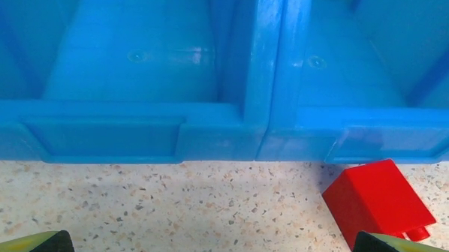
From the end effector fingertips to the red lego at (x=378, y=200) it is 10.2 cm.
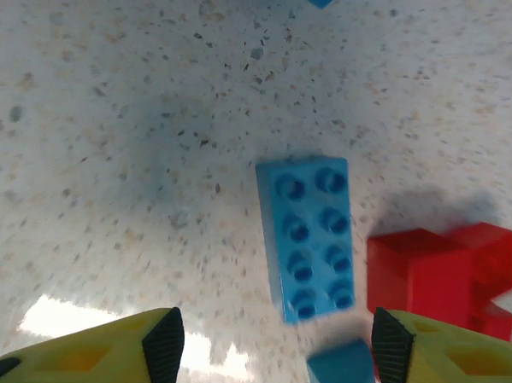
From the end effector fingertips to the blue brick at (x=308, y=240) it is 4.1 cm.
